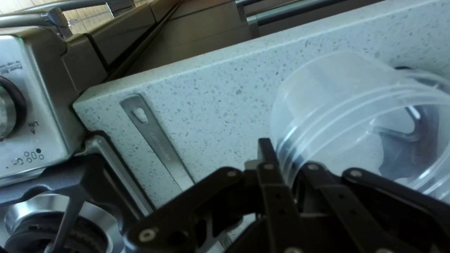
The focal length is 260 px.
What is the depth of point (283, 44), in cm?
20.7
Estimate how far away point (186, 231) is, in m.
0.087
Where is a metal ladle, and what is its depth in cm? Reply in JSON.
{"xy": [158, 144], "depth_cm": 25.0}
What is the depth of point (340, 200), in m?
0.094
